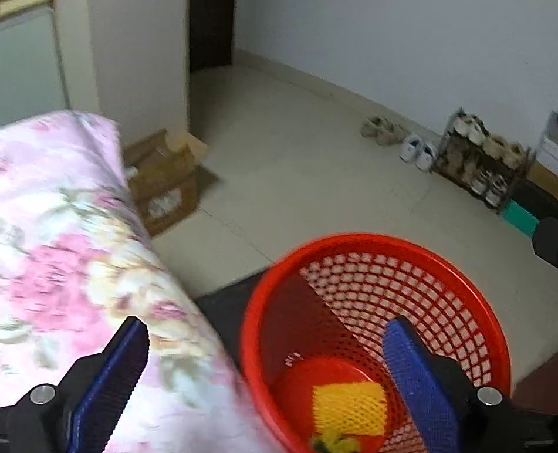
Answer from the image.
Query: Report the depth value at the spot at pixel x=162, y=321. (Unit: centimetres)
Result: 20.7
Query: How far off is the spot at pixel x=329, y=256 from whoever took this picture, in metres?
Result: 0.297
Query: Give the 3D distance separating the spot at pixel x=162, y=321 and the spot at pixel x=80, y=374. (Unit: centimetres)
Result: 13.9
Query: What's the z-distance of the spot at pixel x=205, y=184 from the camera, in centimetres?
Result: 135.6
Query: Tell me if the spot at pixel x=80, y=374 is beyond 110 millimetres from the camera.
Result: nope
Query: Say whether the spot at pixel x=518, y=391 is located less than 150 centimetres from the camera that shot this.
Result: yep
